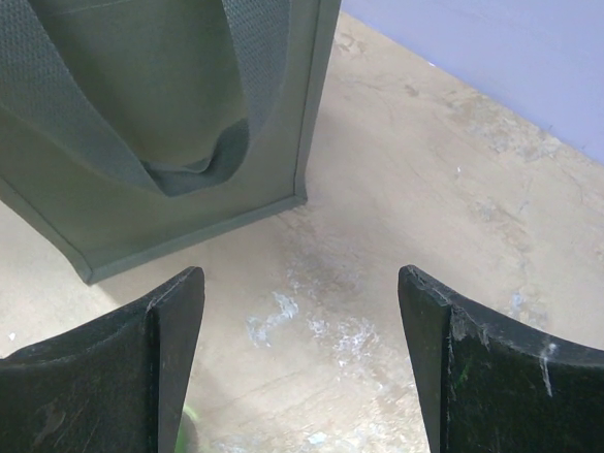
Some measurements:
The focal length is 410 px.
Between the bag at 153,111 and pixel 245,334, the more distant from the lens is pixel 245,334.
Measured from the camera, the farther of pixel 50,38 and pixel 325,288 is pixel 325,288.
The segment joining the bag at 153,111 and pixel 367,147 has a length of 31.8 centimetres.
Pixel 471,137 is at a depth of 54.0 centimetres.
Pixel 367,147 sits 51.6 centimetres from the camera.
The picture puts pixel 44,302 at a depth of 39.2 centimetres.
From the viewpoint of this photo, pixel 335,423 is 36.8 centimetres away.
